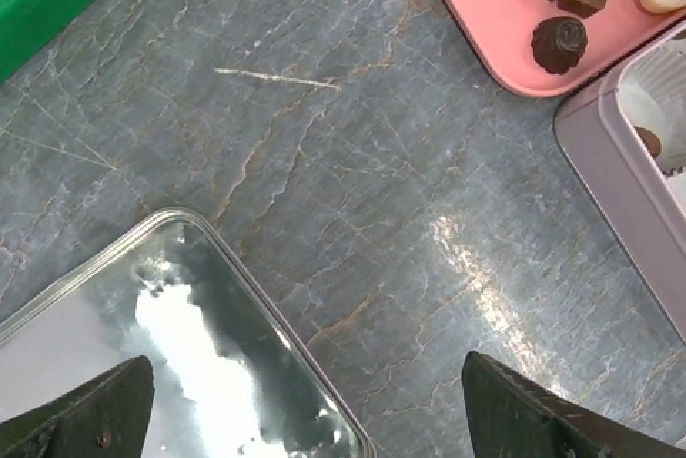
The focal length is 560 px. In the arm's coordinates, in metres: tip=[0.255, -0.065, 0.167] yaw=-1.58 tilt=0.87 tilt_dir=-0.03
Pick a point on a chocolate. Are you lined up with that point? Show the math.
Chocolate: at (559, 37)
Going straight down, the gripper lands at: (303, 328)
Error right in the picture ~ 0.135 m
Error up in the picture ~ 0.152 m
Picture right, in the arm's axes = (cos(yaw), sin(yaw)) = (cos(-1.58), sin(-1.58)) = (-0.009, -1.000)
Picture up, in the arm's axes = (-sin(yaw), cos(yaw)) = (1.000, -0.009)
Move = error right * picture right + error up * picture up = 0.135 * (-0.009, -1.000) + 0.152 * (1.000, -0.009) = (0.151, -0.136) m
Goal = tip + move = (0.255, -0.065) + (0.151, -0.136) = (0.406, -0.201) m
Distance to move = sqrt(0.151**2 + (-0.136)**2) = 0.203 m
Lined up (within 0.02 m)? 0.203 >= 0.02, so no
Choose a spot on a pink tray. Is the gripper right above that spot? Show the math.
Pink tray: at (494, 6)
Going straight down, the gripper lands at: (303, 328)
Error right in the picture ~ 0.104 m
Error up in the picture ~ 0.175 m
Picture right, in the arm's axes = (cos(yaw), sin(yaw)) = (cos(-1.58), sin(-1.58)) = (-0.009, -1.000)
Picture up, in the arm's axes = (-sin(yaw), cos(yaw)) = (1.000, -0.009)
Move = error right * picture right + error up * picture up = 0.104 * (-0.009, -1.000) + 0.175 * (1.000, -0.009) = (0.174, -0.106) m
Goal = tip + move = (0.255, -0.065) + (0.174, -0.106) = (0.429, -0.171) m
Distance to move = sqrt(0.174**2 + (-0.106)**2) = 0.204 m
Lined up (within 0.02 m)? 0.204 >= 0.02, so no
